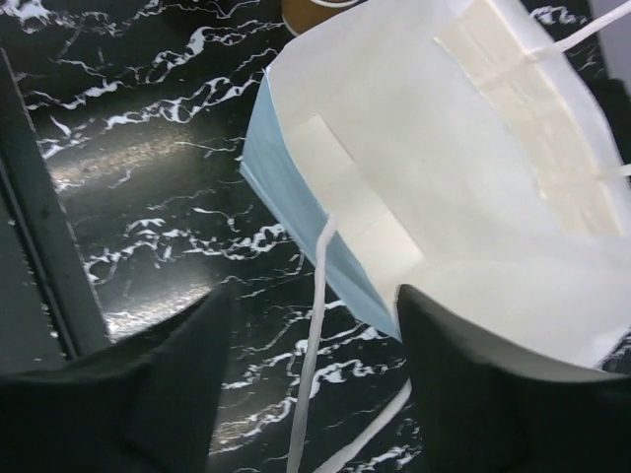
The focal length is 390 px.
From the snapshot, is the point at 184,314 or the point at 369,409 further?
the point at 369,409

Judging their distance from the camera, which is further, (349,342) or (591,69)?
(591,69)

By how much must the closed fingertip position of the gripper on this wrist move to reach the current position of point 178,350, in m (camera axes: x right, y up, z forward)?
(-0.030, -0.006, -0.061)

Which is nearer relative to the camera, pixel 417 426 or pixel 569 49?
pixel 417 426

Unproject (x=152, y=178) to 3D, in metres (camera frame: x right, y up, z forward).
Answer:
(-0.170, 0.063, 0.391)

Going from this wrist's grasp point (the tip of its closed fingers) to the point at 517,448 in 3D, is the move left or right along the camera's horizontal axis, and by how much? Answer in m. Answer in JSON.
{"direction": "right", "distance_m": 0.035}

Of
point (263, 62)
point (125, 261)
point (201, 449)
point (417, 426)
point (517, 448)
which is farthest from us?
point (417, 426)

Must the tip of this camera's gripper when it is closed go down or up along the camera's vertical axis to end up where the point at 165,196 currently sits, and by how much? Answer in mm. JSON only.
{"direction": "up", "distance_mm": 65}

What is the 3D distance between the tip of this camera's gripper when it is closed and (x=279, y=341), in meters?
0.289

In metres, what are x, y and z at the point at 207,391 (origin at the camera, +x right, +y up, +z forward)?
(-0.032, -0.043, 0.111)

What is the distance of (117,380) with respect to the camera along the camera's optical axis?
62mm

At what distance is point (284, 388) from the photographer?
422 millimetres

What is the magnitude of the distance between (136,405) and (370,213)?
379 millimetres

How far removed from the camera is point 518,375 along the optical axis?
0.060 m

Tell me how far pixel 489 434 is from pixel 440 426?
0.030 m

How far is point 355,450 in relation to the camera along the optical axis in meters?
0.436

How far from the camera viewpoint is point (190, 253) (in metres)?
0.400

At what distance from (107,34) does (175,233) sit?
208mm

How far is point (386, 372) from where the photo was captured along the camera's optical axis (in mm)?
450

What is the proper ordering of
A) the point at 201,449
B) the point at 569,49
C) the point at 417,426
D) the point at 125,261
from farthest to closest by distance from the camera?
the point at 569,49, the point at 417,426, the point at 125,261, the point at 201,449

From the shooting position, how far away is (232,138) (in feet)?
1.346

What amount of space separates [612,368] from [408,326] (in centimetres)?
57.0

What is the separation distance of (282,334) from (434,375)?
335mm

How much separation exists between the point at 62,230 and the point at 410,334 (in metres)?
0.377

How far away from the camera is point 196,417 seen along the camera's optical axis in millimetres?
100

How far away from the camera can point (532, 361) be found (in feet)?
0.248

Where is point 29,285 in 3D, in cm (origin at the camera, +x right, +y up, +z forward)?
(-27.6, -4.2, 36.3)
